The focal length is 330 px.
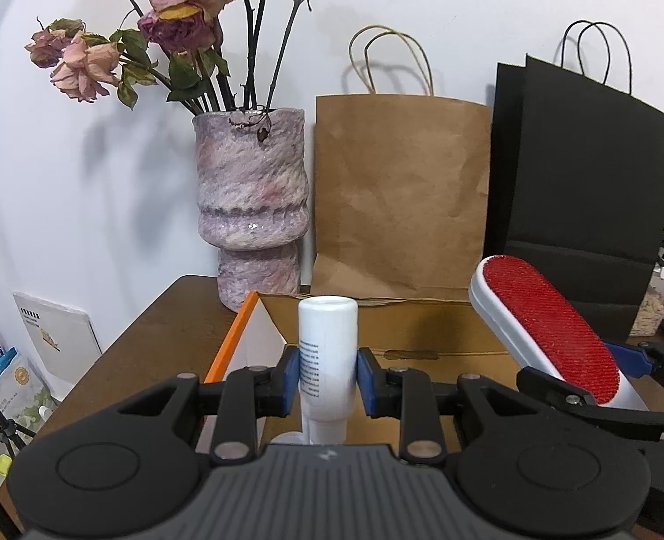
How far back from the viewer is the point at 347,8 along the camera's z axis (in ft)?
1.047

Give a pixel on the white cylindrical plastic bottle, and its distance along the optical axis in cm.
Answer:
(326, 340), 13.3 cm

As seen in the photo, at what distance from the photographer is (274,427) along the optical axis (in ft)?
0.808

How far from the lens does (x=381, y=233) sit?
37.2cm

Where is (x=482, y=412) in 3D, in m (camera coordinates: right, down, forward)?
(0.038, 0.036, 0.071)

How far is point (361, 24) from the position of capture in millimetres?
327

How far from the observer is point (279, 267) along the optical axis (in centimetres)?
38.4

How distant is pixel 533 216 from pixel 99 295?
78.3 centimetres

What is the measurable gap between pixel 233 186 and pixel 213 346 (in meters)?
0.174

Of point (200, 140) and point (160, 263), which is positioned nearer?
point (200, 140)

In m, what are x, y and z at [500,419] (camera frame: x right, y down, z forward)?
(0.041, 0.036, 0.067)

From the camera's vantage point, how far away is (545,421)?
0.060 metres

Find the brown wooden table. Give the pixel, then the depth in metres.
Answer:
(154,331), 0.354 metres

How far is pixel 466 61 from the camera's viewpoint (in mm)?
328

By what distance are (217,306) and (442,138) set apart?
34.5cm

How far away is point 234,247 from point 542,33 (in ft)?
1.594

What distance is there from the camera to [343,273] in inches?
15.98

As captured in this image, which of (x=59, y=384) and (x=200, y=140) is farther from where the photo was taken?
(x=59, y=384)

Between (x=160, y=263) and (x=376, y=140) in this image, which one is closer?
(x=376, y=140)
